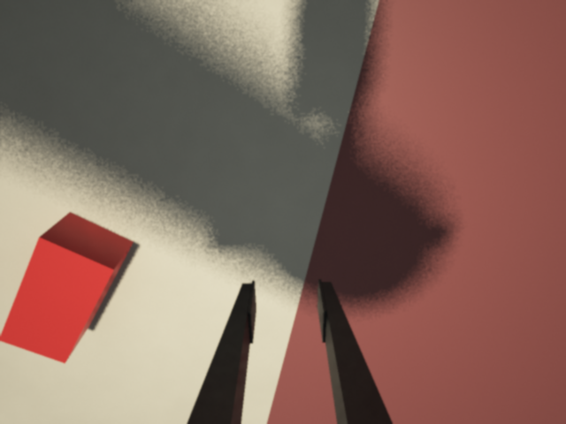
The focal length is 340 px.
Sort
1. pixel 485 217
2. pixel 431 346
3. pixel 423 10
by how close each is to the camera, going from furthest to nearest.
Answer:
pixel 431 346
pixel 485 217
pixel 423 10

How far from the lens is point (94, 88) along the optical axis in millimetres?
142

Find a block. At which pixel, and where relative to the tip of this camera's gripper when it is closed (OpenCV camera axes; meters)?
[64, 286], offset (-0.102, 0.005, 0.036)

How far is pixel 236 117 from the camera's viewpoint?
0.491ft

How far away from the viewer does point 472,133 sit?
0.158 metres

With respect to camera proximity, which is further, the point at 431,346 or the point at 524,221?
the point at 431,346

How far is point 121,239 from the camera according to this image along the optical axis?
0.560 feet

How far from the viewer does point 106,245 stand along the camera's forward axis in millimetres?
162

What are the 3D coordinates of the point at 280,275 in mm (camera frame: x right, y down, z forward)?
(-1, 35, 188)

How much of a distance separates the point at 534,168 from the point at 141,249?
20.4 centimetres

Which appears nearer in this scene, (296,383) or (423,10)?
(423,10)

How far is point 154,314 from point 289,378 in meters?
0.100

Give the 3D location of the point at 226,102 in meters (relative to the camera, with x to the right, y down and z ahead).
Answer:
(-0.025, -0.048, 0.147)

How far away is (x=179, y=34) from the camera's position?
0.135 meters

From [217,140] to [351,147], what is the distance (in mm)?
63

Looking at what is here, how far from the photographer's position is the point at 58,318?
0.163 meters

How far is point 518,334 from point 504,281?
0.048 meters

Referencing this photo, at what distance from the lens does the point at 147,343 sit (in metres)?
0.206
